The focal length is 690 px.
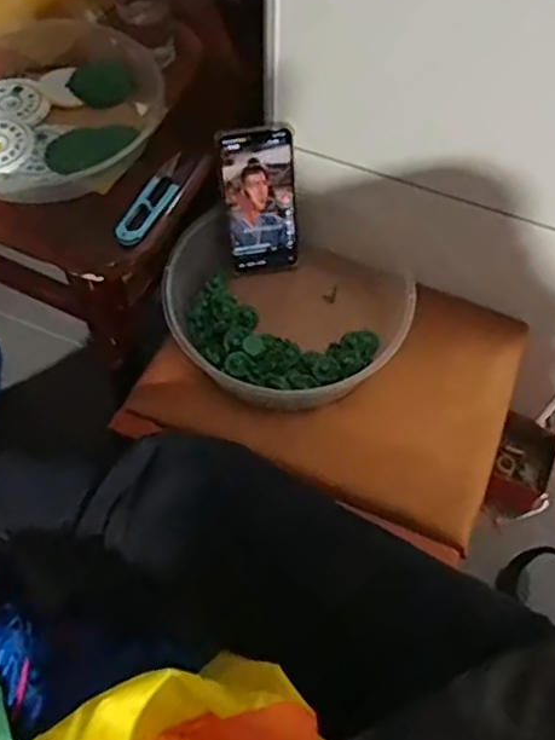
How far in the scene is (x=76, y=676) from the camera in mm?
727

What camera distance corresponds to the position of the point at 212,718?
44.6 cm

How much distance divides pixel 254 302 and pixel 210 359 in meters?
0.100

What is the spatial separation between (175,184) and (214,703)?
423mm

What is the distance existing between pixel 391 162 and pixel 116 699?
50.8 centimetres

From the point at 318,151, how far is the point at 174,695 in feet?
1.590

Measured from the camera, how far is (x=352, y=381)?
0.621 metres

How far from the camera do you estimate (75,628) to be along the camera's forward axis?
746mm

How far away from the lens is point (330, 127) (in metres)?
0.656

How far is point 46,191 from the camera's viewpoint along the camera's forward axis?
0.601m

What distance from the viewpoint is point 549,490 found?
3.034 ft

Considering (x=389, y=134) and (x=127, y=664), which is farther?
(x=127, y=664)

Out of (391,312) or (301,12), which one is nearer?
(301,12)

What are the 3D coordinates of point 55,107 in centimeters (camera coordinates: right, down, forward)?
(-21.8, -25.8, 65.8)

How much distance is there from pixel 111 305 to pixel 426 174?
0.344 metres

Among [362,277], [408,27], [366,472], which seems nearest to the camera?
[408,27]

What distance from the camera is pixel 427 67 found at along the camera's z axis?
613 mm

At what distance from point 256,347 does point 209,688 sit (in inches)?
12.95

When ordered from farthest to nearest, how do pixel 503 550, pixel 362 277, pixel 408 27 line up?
pixel 503 550 → pixel 362 277 → pixel 408 27

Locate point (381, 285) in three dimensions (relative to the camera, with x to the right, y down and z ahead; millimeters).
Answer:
(112, -92, 739)

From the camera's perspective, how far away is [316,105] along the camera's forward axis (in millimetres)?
649

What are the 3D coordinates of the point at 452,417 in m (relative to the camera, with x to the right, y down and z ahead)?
(0.172, 0.046, 0.681)

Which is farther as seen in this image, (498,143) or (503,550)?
(503,550)
